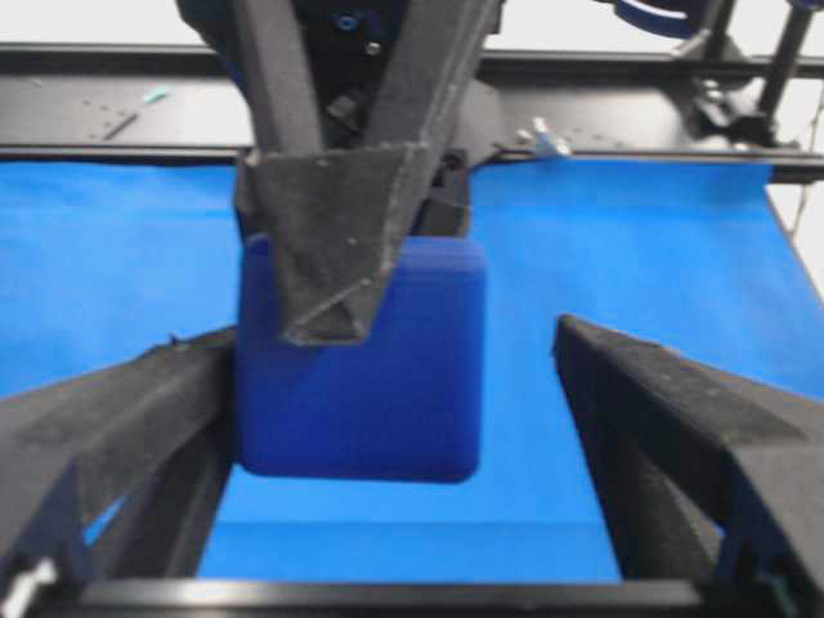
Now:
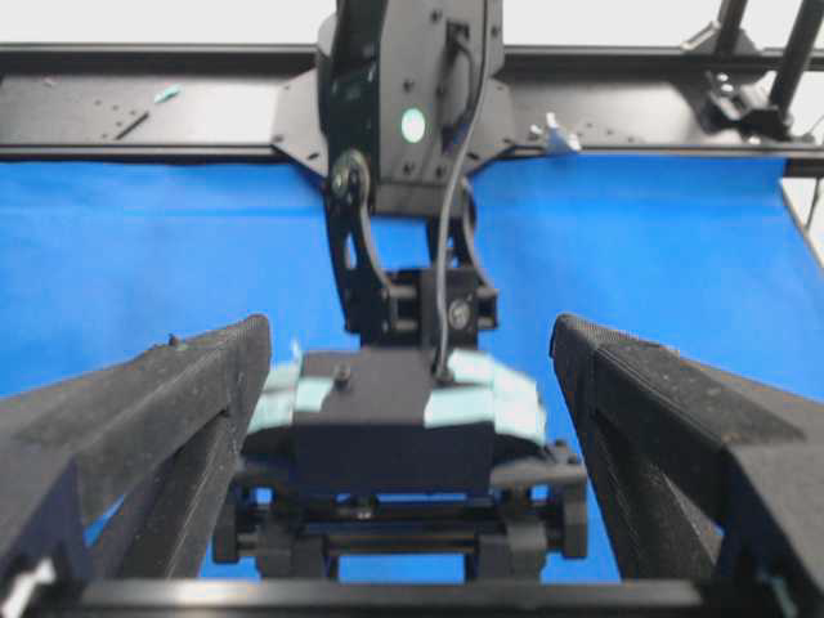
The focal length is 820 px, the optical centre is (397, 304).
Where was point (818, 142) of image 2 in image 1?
[804, 149]
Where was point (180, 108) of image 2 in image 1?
[170, 109]
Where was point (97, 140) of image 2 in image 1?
[86, 141]
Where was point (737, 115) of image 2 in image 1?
[724, 121]
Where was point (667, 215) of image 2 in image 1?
[654, 220]
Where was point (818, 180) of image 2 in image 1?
[804, 187]
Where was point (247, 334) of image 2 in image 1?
moved
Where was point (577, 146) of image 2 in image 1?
[566, 150]
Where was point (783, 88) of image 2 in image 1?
[770, 94]
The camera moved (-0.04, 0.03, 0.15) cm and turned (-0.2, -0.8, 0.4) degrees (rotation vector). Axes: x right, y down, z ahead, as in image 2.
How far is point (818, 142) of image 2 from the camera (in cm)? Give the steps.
Match in image 1: (804, 149)
Lens distortion: small
With the camera's turn undone = (804, 149) rotated by (0.2, 0.8, -0.4) degrees = (818, 142)
Shift in x = 818 − 818 = 0 px, too small to triangulate
Depth by eye ≈ 69.2 cm
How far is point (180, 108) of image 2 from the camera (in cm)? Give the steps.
Match in image 1: (170, 109)
Lens distortion: small
With the camera's turn undone = (170, 109) rotated by (0.2, 0.8, -0.4) degrees = (181, 108)
Shift in x = 181 − 180 = 1 px, too small to triangulate
Depth by eye ≈ 71.9 cm
